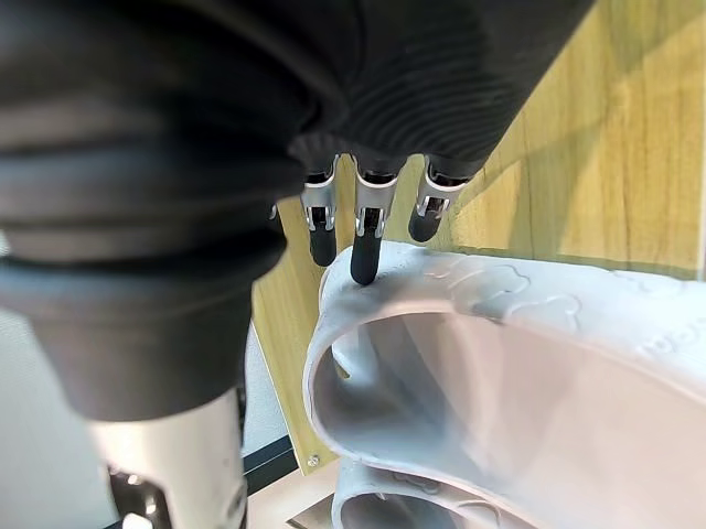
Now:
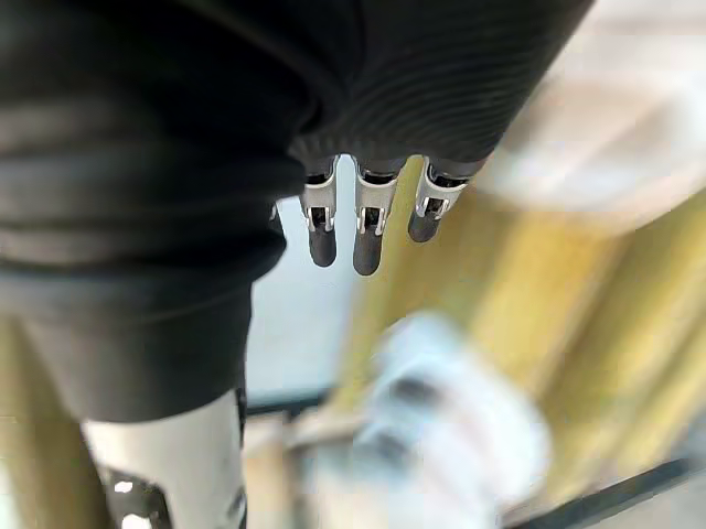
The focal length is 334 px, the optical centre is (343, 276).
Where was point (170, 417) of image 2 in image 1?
on the gripper
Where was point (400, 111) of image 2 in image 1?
on the gripper
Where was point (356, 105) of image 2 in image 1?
on the gripper
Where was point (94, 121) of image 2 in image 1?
on the gripper
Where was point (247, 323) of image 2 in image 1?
on the gripper
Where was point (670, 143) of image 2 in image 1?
out of view
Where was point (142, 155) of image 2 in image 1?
on the gripper
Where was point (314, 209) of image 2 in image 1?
on the gripper
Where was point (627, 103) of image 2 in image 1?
out of view
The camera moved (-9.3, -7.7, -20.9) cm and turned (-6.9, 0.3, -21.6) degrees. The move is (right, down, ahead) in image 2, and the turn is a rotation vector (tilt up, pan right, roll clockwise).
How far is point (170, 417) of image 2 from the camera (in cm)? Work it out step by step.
In image 1: it moves with the camera, so can't triangulate
Depth ≈ 5.4 cm
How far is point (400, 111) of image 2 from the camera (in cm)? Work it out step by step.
In image 1: it moves with the camera, so can't triangulate
Depth ≈ 6.4 cm
